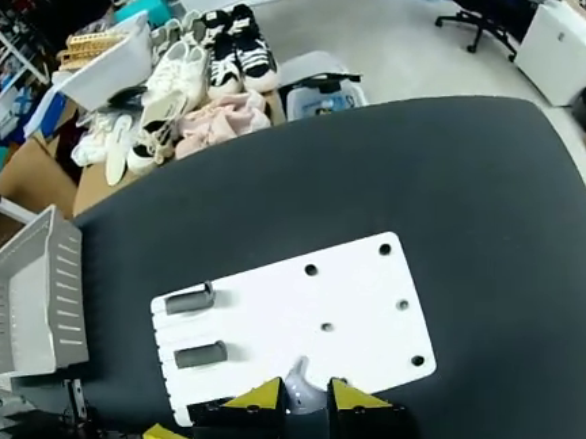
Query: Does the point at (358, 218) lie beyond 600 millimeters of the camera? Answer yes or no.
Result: no
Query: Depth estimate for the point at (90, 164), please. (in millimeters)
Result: ~803 millimeters
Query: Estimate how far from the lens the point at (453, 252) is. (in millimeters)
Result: ~285 millimeters
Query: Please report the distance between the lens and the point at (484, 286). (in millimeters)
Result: ~264 millimeters
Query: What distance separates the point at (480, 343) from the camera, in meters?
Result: ~0.241 meters
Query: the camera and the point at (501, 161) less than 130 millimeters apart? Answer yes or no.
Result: no
